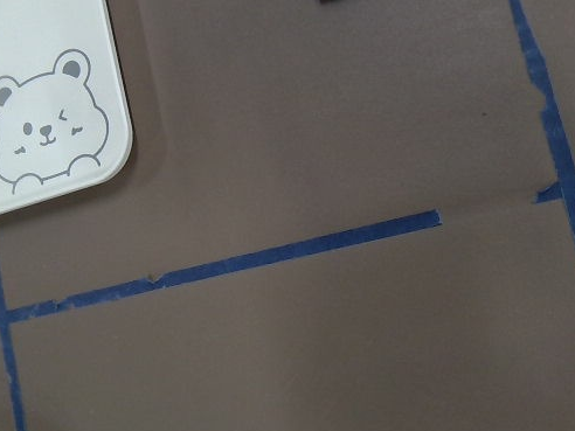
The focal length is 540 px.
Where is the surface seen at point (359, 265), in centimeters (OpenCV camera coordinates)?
(4.4, 3.1, 33.3)

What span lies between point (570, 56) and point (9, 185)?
0.39 m

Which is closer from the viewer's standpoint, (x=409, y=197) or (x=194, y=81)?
(x=409, y=197)

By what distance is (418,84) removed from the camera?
1.065ft

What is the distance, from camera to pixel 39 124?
1.312ft

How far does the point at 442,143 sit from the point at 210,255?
0.16m

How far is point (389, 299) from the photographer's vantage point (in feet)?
1.07

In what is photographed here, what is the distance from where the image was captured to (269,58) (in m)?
0.35

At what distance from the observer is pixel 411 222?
1.065 feet

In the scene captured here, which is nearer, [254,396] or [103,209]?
[254,396]

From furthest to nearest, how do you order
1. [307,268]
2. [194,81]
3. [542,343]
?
[194,81], [307,268], [542,343]

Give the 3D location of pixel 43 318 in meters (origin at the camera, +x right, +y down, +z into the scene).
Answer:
(-0.179, 0.075, 0.397)

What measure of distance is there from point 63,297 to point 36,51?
0.18 meters

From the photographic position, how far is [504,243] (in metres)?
0.31

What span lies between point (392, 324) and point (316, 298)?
4.9cm

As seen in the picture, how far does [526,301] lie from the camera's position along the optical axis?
1.005 ft

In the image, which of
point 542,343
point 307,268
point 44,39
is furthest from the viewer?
point 44,39

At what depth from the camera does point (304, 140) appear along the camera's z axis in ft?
1.13

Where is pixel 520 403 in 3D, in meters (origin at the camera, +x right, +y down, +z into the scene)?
(0.131, 0.106, 0.307)

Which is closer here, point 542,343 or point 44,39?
point 542,343

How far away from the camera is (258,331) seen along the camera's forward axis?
35.1 centimetres

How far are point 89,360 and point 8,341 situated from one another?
0.236ft

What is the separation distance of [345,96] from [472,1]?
9.2 centimetres
